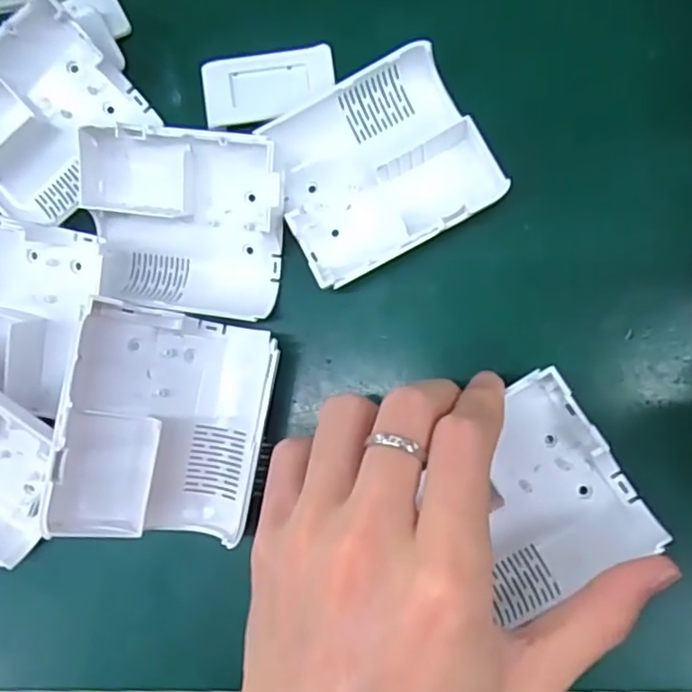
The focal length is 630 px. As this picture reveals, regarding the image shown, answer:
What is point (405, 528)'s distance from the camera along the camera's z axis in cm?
17.1

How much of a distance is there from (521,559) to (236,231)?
16.6 cm

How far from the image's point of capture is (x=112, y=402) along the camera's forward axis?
0.722 ft

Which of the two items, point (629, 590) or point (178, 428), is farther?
point (178, 428)

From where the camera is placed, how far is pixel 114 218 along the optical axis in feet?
0.856

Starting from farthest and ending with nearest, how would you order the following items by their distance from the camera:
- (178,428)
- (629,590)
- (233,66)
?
(233,66) > (178,428) > (629,590)

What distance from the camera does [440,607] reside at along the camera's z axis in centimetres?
15.7

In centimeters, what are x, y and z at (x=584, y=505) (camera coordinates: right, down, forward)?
(8.4, 5.6, 22.0)

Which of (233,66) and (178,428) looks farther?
(233,66)

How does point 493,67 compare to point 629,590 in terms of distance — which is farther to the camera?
point 493,67

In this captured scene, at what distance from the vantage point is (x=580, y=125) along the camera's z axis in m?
0.249

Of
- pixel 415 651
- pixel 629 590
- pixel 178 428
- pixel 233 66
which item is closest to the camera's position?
pixel 415 651

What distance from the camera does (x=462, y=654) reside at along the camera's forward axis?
159mm

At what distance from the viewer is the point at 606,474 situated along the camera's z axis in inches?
8.55

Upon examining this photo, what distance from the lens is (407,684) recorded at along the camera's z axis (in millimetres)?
161

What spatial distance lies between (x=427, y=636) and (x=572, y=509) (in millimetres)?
88

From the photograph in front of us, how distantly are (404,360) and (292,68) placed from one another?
0.132 metres

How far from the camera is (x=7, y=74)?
0.258 metres

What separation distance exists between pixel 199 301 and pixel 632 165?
0.590ft

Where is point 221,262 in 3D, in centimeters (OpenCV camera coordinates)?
(-5.1, -3.4, 25.7)

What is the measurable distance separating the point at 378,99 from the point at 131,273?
124 millimetres

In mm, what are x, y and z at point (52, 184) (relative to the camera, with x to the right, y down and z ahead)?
(-130, -71, 277)

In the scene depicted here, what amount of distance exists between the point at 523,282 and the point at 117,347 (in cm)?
15.3
